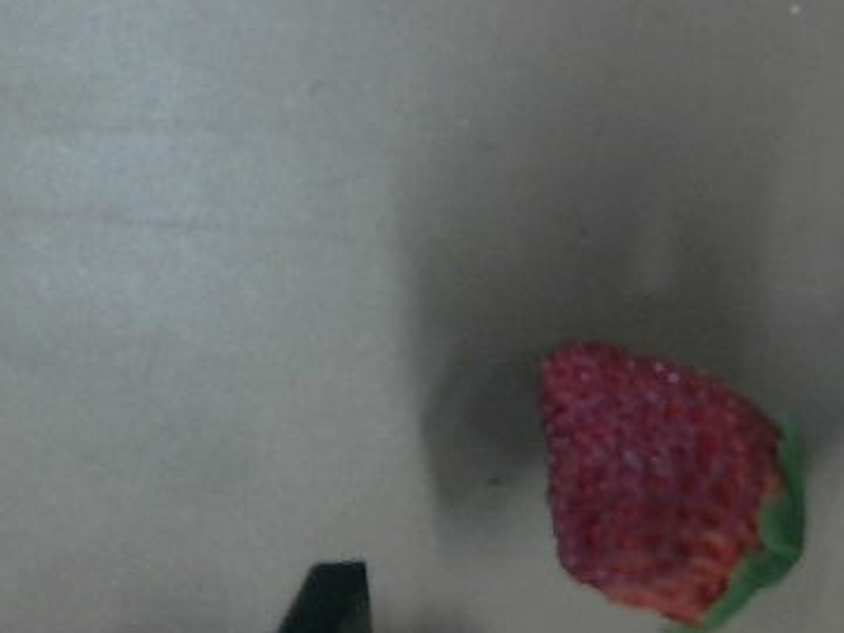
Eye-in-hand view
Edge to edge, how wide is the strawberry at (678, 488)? 32 mm
